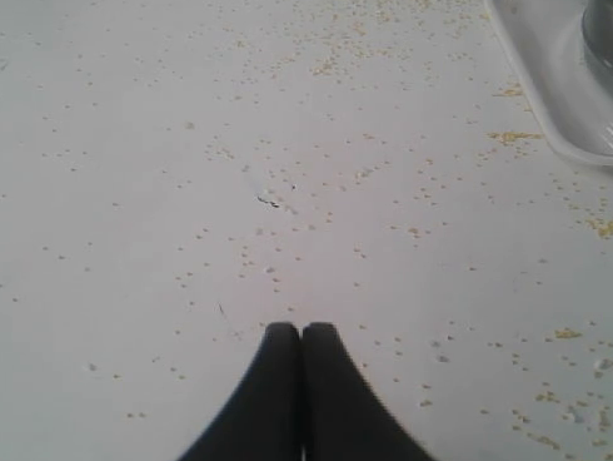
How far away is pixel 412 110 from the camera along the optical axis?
367 mm

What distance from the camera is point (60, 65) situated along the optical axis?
433mm

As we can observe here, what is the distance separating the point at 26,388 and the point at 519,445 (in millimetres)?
199

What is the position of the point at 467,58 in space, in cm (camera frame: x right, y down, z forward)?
(10.4, -11.1, 39.8)

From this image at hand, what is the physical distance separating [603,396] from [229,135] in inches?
9.18

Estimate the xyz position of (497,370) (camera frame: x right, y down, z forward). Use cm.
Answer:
(7.6, 5.5, 25.2)

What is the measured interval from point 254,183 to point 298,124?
2.14 inches

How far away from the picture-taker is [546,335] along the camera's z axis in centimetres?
26.1

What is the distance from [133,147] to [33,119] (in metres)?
0.080

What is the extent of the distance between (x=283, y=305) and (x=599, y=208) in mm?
160

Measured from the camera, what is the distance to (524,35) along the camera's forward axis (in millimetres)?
402

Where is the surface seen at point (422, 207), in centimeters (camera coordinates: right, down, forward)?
(5.9, -1.2, 31.3)

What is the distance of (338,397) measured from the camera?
3.50 inches

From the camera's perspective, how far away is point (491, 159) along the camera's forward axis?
1.093 feet

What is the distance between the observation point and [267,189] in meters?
0.332

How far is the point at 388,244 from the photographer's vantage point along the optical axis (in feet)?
0.981

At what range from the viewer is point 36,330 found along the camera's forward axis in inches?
11.11

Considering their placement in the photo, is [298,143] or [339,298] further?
[298,143]

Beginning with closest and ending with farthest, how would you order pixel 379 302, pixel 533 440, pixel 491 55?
1. pixel 533 440
2. pixel 379 302
3. pixel 491 55

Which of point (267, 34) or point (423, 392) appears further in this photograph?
point (267, 34)

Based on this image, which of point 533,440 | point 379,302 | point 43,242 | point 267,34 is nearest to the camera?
point 533,440

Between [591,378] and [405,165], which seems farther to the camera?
[405,165]

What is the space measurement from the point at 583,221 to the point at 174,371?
202 mm
